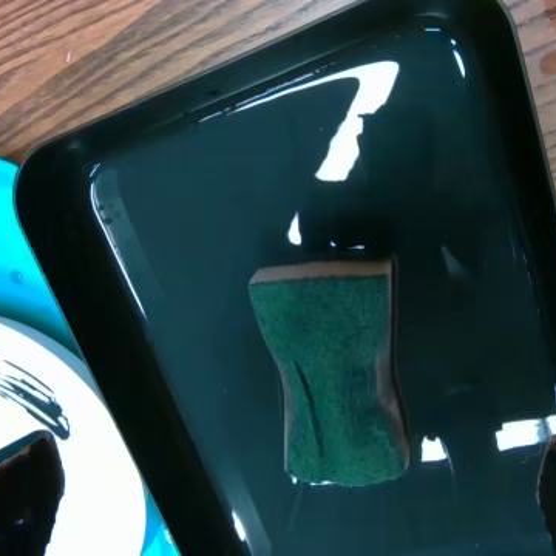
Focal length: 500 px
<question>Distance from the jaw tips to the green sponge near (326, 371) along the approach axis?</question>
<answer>Approximately 9.2 cm.</answer>
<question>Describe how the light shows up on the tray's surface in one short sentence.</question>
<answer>Bright white reflections glare off the dark, shiny surface.</answer>
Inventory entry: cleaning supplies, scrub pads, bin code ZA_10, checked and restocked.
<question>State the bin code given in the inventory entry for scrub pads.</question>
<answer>Bin code ZA_10</answer>
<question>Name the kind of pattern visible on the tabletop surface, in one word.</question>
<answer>Woodgrain</answer>
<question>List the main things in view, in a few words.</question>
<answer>Sponge, black tray, white plate, blue object, wooden surface</answer>
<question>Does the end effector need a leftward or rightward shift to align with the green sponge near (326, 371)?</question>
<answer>Right.</answer>
